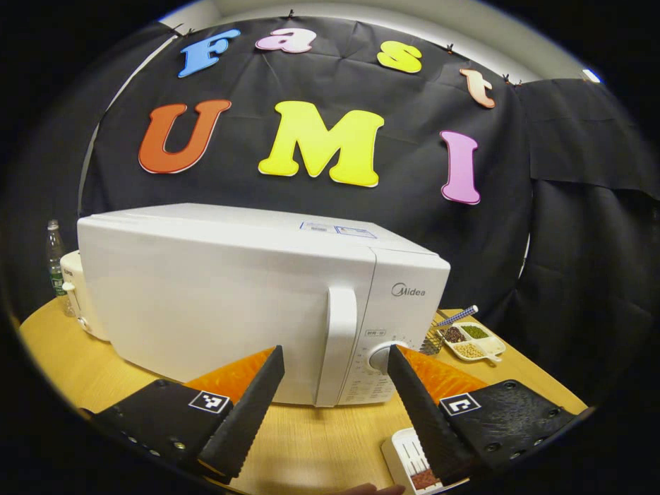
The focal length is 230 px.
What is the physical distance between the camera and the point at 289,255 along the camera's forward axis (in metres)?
0.16

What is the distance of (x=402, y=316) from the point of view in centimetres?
18.0

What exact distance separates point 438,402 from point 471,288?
0.80m

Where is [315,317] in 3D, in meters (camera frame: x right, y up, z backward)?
(-0.012, -0.064, -0.175)

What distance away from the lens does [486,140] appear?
2.009 feet

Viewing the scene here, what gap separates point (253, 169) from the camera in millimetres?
578

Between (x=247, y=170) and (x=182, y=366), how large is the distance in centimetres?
56.3

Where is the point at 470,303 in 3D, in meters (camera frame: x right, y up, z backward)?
(0.534, -0.241, -0.718)

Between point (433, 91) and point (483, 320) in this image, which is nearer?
point (433, 91)

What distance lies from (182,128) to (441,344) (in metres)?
0.94

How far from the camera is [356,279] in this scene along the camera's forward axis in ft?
0.55

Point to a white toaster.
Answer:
[79, 305]

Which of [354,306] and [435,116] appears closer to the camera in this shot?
[354,306]

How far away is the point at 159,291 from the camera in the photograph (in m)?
0.16

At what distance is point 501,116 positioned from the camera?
59.6 cm

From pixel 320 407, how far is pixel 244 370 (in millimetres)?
195

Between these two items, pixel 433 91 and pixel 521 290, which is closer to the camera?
pixel 433 91

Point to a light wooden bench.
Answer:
[310,446]

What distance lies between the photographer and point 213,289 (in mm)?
161

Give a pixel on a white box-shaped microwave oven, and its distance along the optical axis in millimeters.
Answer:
(247,291), 163 millimeters
